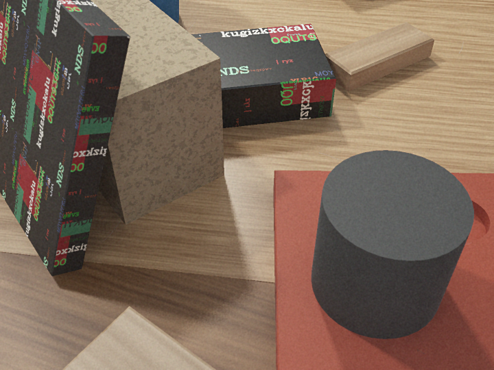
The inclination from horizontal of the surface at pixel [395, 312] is 90 deg.
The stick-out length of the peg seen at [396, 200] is 4.9 cm.
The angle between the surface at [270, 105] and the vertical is 0 deg.
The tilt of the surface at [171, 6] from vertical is 4 deg.
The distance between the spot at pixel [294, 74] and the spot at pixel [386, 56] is 7.1 cm.
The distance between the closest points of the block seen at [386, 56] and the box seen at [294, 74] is 0.6 cm.
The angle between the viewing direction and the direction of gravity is 44 deg.
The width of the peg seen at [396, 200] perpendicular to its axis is 5.3 cm.
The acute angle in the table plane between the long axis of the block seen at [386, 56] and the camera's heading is 57 deg.
